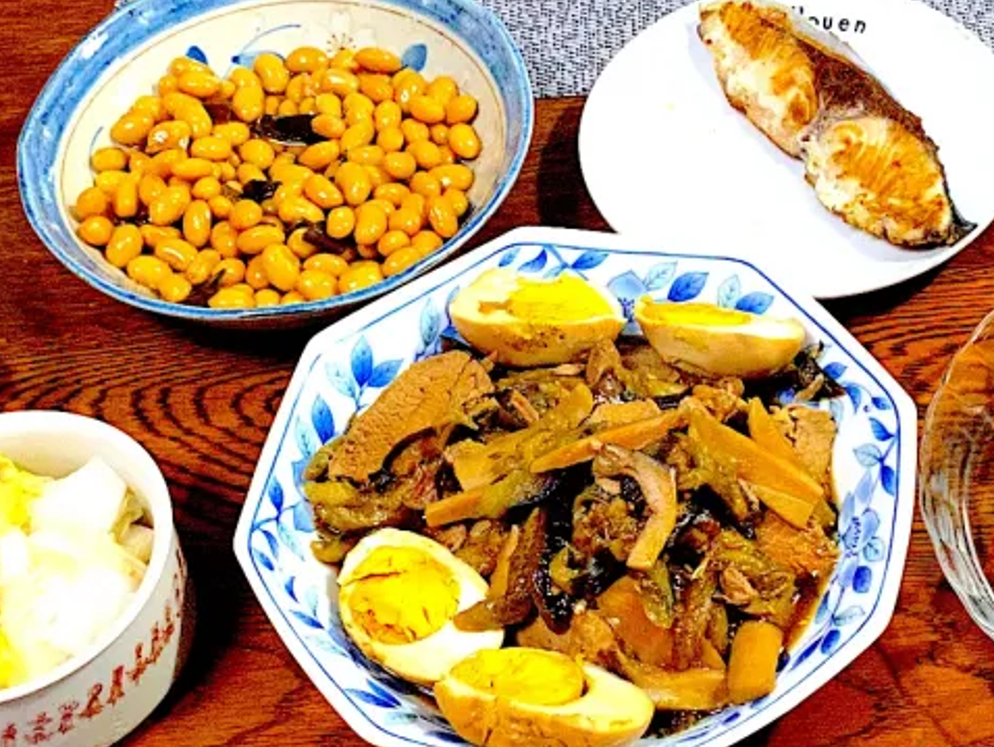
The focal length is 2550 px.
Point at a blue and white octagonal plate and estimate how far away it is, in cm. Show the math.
Location: (423, 331)
Endpoints: (236, 525), (909, 481)
Size in pixels = √((909 − 236)² + (525 − 481)²) = 674 px
Actual size ≈ 21.4 cm
Distance from the camera = focal length × actual size / size in pixels = 2550 × 21.4 / 674 = 81.0 cm
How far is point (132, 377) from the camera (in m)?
0.924
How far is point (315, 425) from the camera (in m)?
0.837
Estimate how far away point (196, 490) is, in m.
0.886
